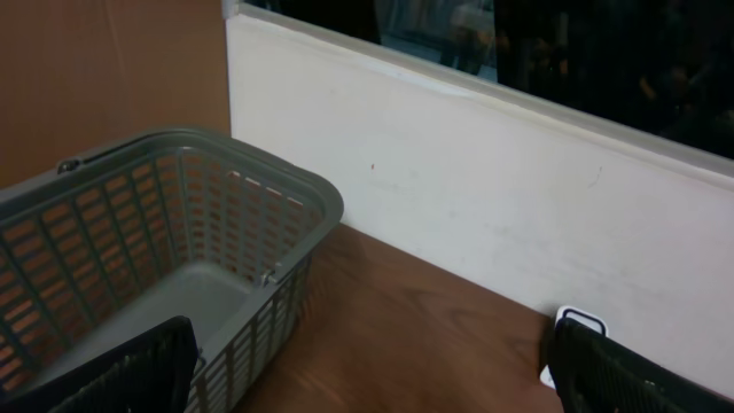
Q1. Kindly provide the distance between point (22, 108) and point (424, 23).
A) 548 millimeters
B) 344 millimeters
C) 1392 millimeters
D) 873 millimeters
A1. A

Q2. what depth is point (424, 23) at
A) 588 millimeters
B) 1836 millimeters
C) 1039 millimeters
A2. A

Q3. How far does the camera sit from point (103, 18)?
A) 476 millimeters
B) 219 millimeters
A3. A

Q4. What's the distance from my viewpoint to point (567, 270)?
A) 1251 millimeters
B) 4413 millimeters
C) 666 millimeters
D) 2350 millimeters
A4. C

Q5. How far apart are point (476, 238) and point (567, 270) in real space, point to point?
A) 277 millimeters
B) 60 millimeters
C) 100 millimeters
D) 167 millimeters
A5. D

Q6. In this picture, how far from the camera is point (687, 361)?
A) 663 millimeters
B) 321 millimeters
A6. A

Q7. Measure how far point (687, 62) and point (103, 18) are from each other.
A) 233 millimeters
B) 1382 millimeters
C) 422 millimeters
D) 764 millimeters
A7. D

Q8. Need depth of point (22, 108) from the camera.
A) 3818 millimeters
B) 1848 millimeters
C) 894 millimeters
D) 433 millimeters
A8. D

